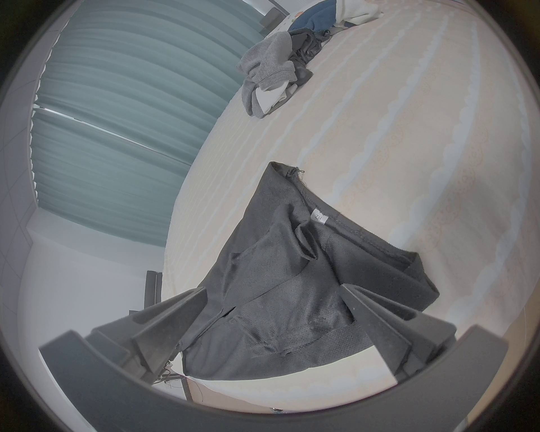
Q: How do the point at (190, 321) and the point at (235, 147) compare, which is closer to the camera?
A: the point at (190, 321)
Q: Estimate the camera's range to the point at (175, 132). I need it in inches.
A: 46.6 inches
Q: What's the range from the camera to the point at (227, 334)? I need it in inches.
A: 7.2 inches
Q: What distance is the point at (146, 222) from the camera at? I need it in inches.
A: 68.8 inches
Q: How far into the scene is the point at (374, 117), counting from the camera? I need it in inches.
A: 4.8 inches
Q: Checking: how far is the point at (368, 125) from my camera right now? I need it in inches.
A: 5.0 inches
